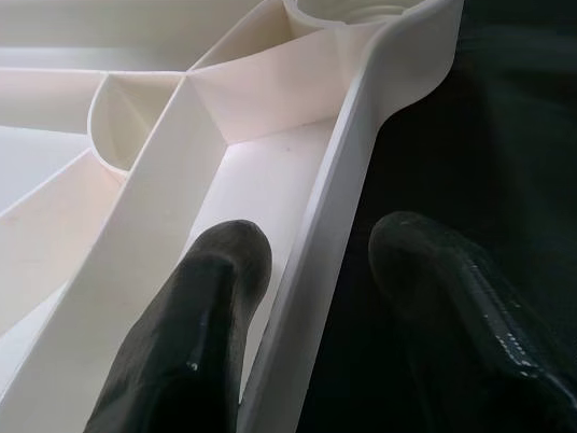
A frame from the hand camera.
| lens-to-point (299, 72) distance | 144 mm |
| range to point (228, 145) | 171 mm |
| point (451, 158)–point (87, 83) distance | 140 mm |
